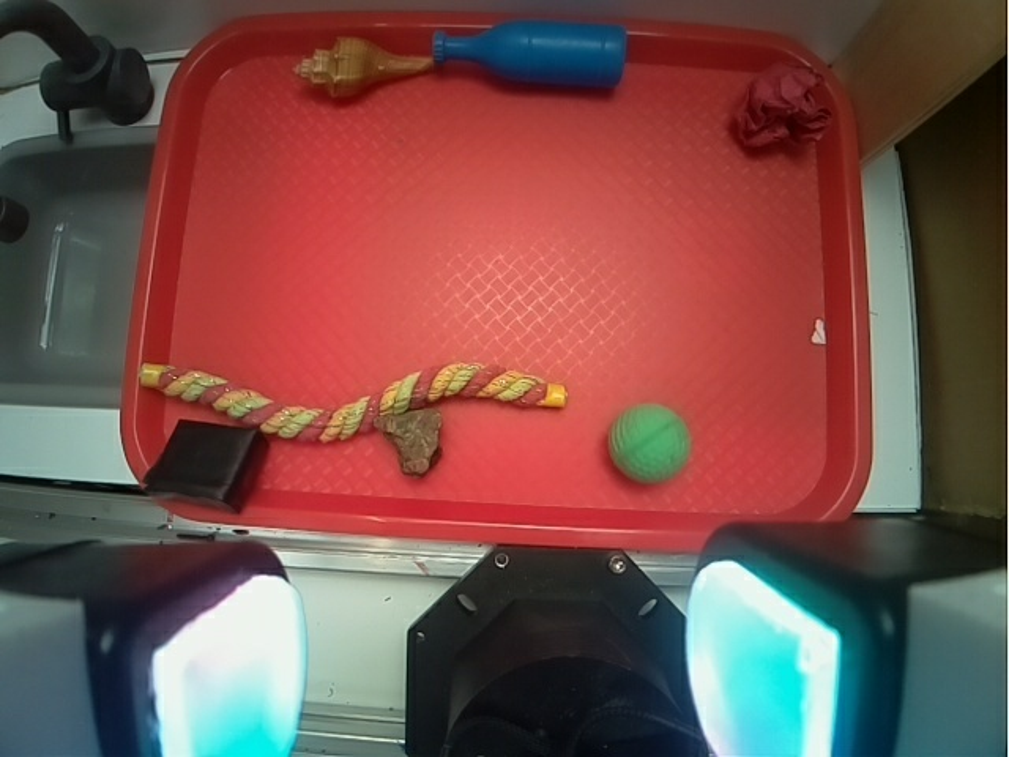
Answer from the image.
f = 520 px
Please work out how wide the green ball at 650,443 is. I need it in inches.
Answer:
1.6 in.
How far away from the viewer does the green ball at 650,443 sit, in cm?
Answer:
25.9 cm.
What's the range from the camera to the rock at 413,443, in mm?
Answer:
266 mm.
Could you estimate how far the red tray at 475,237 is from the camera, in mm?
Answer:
301 mm.
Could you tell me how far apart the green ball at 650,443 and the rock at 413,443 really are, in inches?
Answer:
4.7 in.
